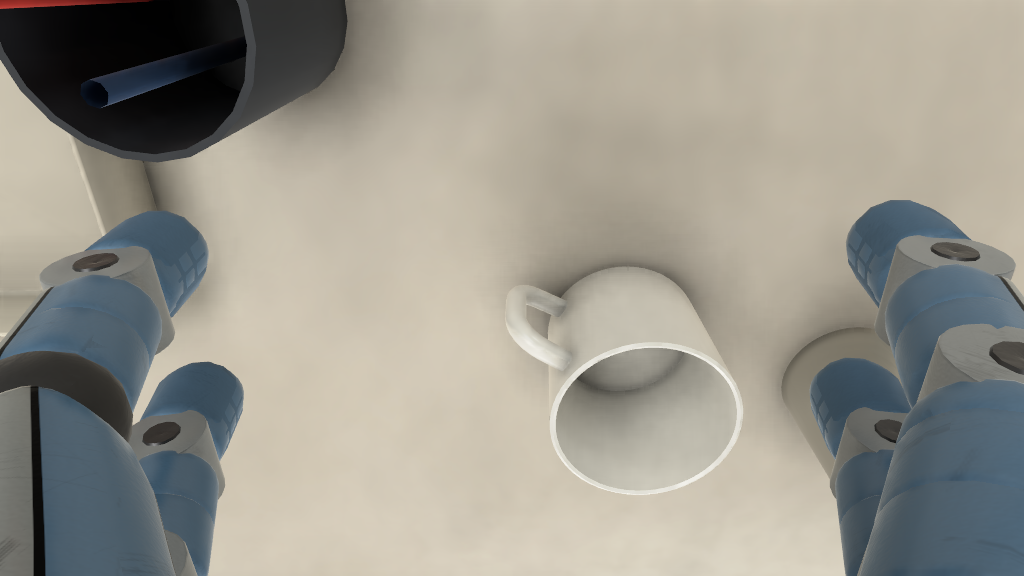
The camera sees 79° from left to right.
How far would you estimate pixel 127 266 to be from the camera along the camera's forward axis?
0.10 metres

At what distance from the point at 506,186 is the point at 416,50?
0.09 meters

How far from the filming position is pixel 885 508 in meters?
0.06

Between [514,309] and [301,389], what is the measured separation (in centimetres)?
18.4

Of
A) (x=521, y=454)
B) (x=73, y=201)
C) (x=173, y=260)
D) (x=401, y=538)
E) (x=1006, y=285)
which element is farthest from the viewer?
(x=401, y=538)

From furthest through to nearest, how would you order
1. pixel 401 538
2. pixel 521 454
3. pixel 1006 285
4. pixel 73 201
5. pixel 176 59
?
pixel 401 538, pixel 521 454, pixel 73 201, pixel 176 59, pixel 1006 285

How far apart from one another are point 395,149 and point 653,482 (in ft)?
0.76

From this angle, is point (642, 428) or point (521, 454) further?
point (521, 454)

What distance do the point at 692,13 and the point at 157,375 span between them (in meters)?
0.40

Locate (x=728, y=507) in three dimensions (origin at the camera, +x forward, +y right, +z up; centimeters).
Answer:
(46.1, 16.1, -16.3)

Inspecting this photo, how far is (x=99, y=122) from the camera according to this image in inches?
9.17

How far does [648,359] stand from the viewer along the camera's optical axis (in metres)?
0.40

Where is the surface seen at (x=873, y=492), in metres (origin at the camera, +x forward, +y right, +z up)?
(0.105, 0.061, -0.035)

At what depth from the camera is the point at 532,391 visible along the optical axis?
1.366ft

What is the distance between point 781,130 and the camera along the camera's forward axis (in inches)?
13.19

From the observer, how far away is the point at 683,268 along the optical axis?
0.37 meters

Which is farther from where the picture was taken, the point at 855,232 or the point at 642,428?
the point at 642,428

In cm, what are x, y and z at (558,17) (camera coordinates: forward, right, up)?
(31.2, 2.3, 13.6)

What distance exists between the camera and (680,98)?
32.9cm

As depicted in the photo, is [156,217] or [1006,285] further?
[156,217]

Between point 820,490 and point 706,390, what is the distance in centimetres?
17.5

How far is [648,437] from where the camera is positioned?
36.5 centimetres

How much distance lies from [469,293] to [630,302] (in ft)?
0.34
